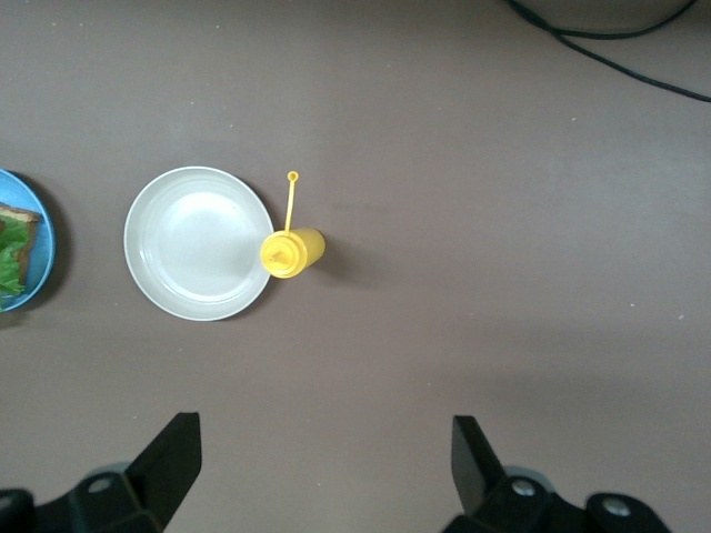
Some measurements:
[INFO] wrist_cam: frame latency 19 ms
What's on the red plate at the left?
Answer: The plate at the left is blue, not red, and it holds a sandwich with lettuce.
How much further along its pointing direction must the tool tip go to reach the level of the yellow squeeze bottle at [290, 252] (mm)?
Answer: It's 267 millimeters.
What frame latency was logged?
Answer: 19 ms
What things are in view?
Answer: A white plate, a yellow squeeze bottle, a sandwich on a blue plate, a dark cable and two black gripper fingers.
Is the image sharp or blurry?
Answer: Fairly sharp
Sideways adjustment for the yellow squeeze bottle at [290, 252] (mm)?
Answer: About 53 millimeters left, I think.
